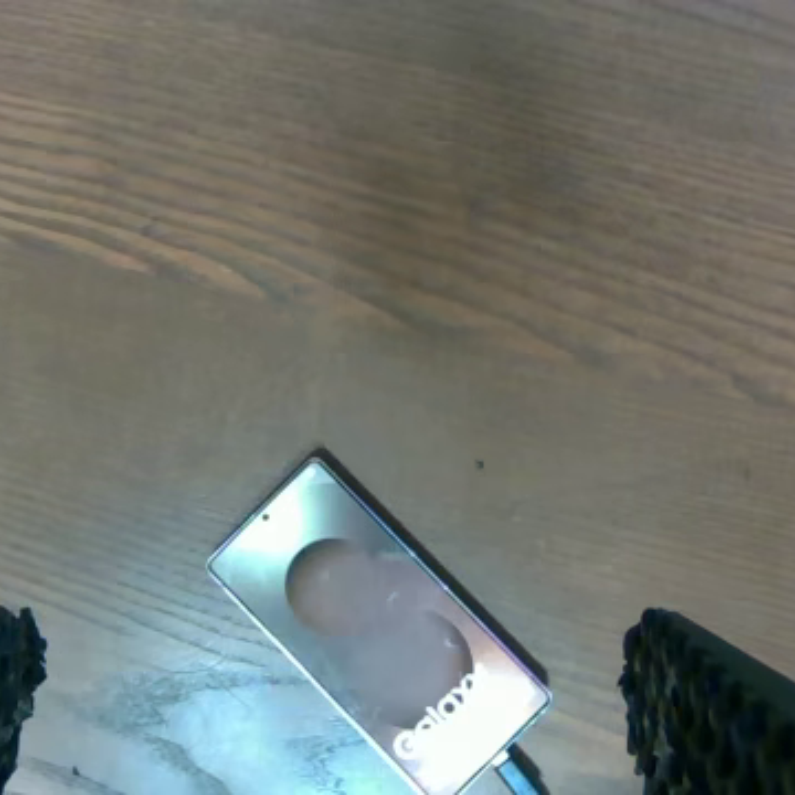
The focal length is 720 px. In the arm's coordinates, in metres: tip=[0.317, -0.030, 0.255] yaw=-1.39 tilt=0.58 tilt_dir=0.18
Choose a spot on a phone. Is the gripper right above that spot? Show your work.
Phone: at (325, 575)
Where the gripper would land: (333, 535)
Error right in the image ≈ -0.004 m
Error up in the image ≈ -0.020 m
Image right, in the arm's axes = (cos(yaw), sin(yaw)) = (cos(-1.39), sin(-1.39)) = (0.180, -0.984)
Image up, in the arm's axes = (-sin(yaw), cos(yaw)) = (0.984, 0.180)
Move = error right × image right + error up × image up = -0.004 × (0.180, -0.984) + (-0.020) × (0.984, 0.180) = (-0.020, 0.000) m
Target = tip + move = (0.317, -0.030) + (-0.020, 0.000) = (0.297, -0.030) m
Distance to move = √((-0.020)² + 0.000²) = 0.02000 m
Lined up (within 0.02 m)? 0.02000 ≥ 0.02, so no
